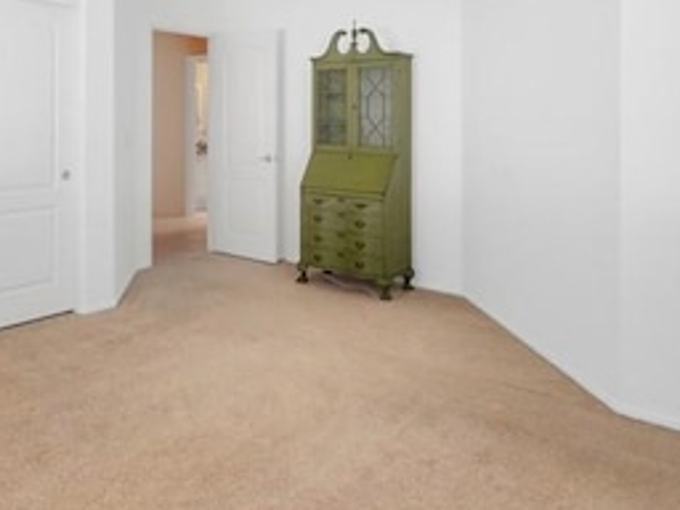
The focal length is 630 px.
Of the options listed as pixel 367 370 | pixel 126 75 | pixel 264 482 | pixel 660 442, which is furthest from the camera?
pixel 126 75

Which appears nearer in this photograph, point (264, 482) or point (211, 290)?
point (264, 482)

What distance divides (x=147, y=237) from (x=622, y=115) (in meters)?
3.88

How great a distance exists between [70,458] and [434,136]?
3315 mm

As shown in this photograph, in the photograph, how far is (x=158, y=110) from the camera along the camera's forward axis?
7.03m

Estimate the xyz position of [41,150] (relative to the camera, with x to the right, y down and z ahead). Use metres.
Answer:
(-1.88, -0.67, 3.70)

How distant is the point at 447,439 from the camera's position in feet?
9.07

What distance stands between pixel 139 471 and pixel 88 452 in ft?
0.83

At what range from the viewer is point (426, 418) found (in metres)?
2.94

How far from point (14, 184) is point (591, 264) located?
321cm

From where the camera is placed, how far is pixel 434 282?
4.96 m

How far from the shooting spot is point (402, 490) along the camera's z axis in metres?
2.40

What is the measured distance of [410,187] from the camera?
4.86 metres

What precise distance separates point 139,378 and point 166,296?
144 centimetres

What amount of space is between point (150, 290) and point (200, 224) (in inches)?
115

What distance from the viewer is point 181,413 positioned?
284cm

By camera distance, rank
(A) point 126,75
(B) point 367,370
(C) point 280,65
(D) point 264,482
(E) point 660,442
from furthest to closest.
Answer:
(C) point 280,65 → (A) point 126,75 → (B) point 367,370 → (E) point 660,442 → (D) point 264,482

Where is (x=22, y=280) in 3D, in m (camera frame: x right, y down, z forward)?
(-1.97, 0.13, 3.77)

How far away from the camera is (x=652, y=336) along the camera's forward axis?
9.78 ft

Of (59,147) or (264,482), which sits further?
(59,147)

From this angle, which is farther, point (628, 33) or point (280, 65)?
point (280, 65)

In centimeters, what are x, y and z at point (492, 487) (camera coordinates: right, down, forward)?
(50, 76, 245)

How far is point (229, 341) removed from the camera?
371 centimetres
